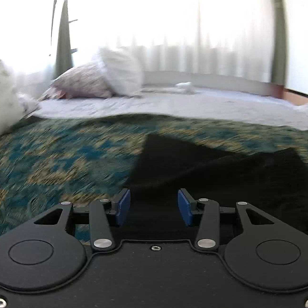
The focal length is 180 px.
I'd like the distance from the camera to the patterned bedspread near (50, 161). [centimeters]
approx. 31.6 centimeters
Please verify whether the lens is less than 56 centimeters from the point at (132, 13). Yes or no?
no
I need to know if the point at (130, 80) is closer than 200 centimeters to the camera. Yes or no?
yes
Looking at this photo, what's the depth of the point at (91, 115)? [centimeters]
approx. 62.7 centimeters
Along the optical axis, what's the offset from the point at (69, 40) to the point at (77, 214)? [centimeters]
approx. -122.0 centimeters
